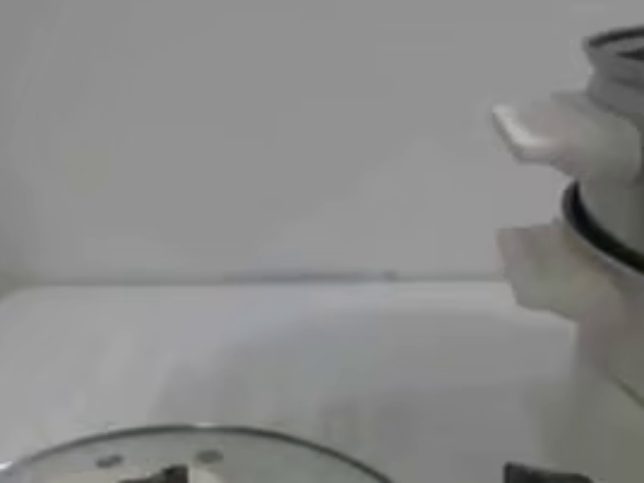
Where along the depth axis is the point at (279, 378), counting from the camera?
52.2 centimeters.
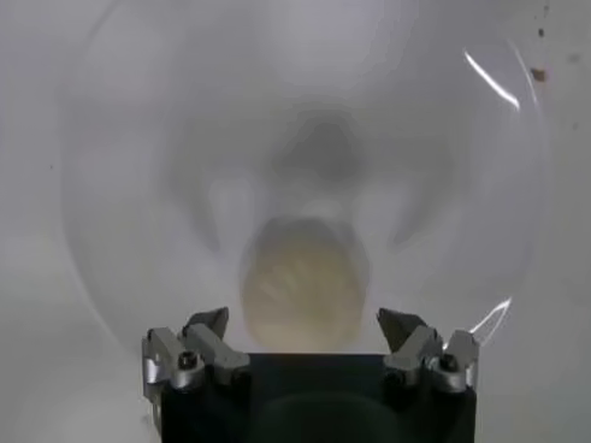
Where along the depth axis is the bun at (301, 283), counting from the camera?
27.1 centimeters.
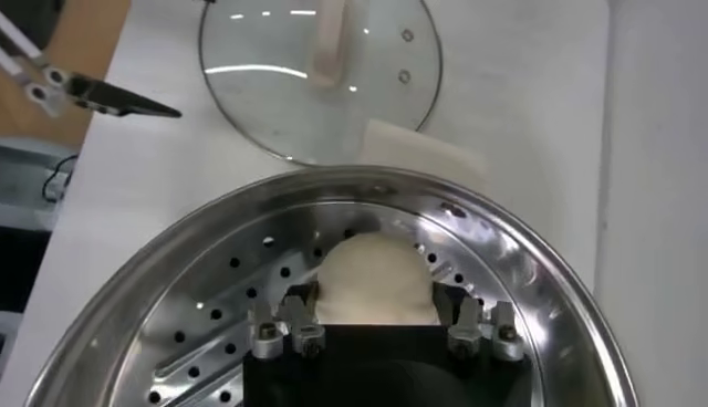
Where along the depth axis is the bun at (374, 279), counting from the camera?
22.0 centimeters.
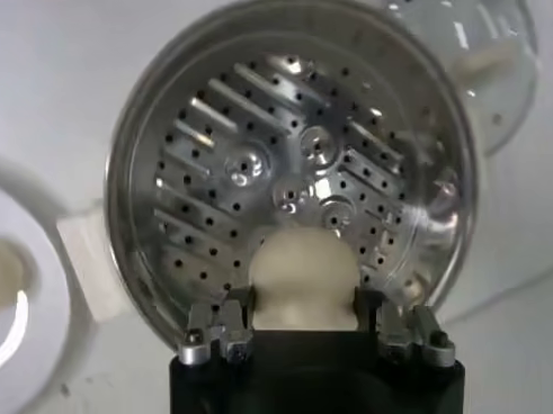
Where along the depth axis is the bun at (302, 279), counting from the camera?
22.2 centimeters.
